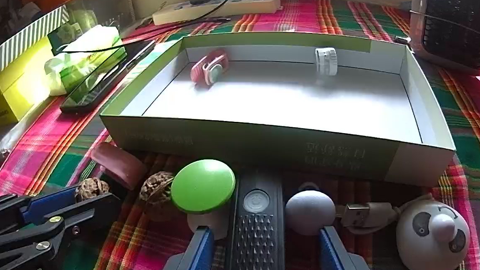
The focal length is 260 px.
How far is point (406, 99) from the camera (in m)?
0.197
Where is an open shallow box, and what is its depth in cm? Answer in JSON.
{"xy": [278, 137], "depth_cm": 13.9}
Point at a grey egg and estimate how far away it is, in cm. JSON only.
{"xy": [309, 205], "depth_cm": 11.8}
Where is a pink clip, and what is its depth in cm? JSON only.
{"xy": [208, 68], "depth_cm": 22.6}
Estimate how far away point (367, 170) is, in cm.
14.1
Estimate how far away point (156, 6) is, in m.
0.511
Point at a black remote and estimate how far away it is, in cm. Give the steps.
Pixel: (257, 229)
Edge pixels: (231, 228), (284, 227)
Size in pixels = sqrt((284 - 231)^2 + (228 - 227)^2) = 53 px
Real size: about 2.4 cm
Distance from the camera = focal length * real size / size in pixels = 260 * 2.4 / 53 = 11.8 cm
